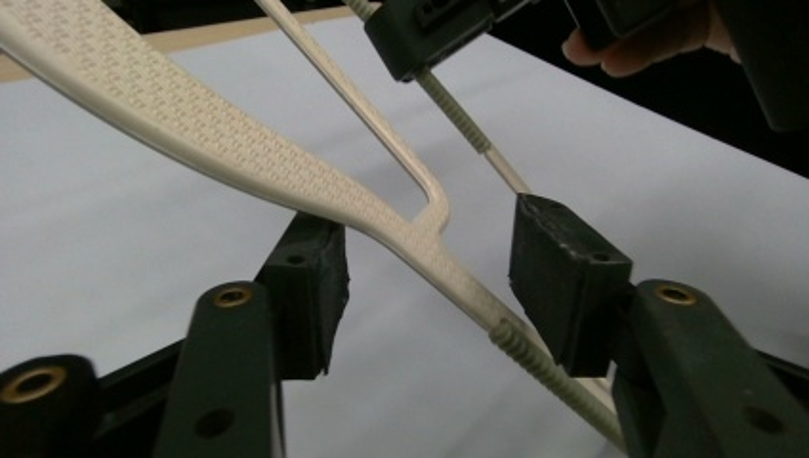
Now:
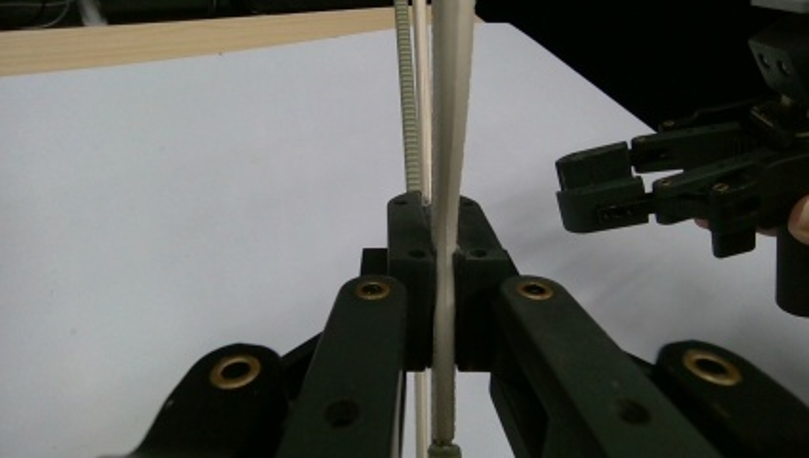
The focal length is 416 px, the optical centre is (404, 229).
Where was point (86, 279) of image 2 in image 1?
out of view
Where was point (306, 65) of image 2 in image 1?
[210, 65]
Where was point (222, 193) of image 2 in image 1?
[101, 200]
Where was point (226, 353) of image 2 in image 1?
on the gripper
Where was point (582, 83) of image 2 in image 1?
[516, 52]
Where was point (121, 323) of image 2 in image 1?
out of view
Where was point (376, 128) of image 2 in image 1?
[292, 115]
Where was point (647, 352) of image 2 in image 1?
hidden
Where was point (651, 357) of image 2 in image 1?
hidden
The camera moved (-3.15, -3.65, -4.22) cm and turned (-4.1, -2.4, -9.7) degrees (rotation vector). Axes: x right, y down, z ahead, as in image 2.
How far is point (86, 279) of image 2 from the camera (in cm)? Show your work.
Same point in image 1: out of view, so can't triangulate
Estimated depth ≈ 22.2 cm
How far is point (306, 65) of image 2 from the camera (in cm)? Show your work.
Same point in image 1: (210, 65)
Lens distortion: small
Corrected for the turn = (210, 65) rotated by (4.1, 2.4, 9.7) degrees = (258, 3)
Disparity in y = 3 - 65 = -62 px
Pixels from centre = 3 - 229 = -226 px
Depth = (focal length * move down - pixels from centre * move ahead) / disparity = (416 * (-3.65) - (-226) * (-4.22)) / (-62) = (-1518.4 - 953.72) / (-62) = -2472.12 / (-62) = 39.9 cm
